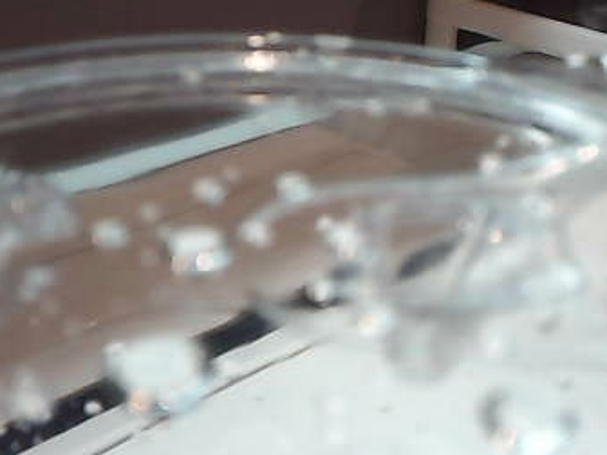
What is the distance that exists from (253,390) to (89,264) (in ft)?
0.325

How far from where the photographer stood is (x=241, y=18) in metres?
0.390

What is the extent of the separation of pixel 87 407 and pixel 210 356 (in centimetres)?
4.2

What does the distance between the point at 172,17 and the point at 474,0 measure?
0.532 ft

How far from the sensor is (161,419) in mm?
249

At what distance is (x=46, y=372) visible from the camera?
270mm

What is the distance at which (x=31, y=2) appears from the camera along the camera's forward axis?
327 millimetres

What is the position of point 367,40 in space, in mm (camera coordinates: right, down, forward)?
(35, -100, 444)

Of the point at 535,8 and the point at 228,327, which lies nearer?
the point at 228,327

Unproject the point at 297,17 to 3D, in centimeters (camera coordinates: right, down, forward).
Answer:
(-0.3, -10.4, 40.9)

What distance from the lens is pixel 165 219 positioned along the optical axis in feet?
1.151

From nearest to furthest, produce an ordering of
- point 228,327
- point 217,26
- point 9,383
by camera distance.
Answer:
1. point 9,383
2. point 228,327
3. point 217,26

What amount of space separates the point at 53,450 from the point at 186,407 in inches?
1.56

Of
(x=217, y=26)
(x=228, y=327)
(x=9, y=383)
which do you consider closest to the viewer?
(x=9, y=383)

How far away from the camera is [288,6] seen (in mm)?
404

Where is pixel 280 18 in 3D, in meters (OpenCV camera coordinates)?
(-0.011, -0.101, 0.405)

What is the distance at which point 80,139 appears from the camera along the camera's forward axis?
372mm

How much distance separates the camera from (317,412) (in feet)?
0.820

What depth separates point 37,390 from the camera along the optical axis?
0.860 ft

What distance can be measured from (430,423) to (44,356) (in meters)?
0.129

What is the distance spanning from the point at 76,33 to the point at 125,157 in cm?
6.4

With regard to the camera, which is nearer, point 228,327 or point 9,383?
point 9,383
